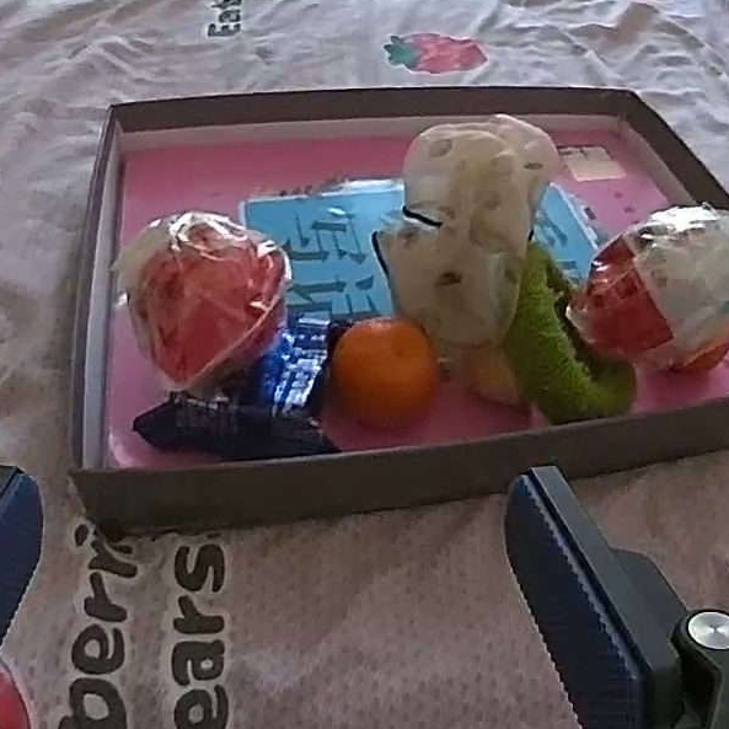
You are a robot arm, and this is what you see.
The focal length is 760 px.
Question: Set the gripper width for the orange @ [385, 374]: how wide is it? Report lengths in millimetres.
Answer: approx. 39 millimetres

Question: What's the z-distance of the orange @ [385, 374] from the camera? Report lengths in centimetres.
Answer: approx. 25.7 centimetres

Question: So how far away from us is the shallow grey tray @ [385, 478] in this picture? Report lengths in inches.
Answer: approx. 9.3 inches

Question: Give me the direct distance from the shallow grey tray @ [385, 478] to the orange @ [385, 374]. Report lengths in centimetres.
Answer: approx. 3.8 centimetres

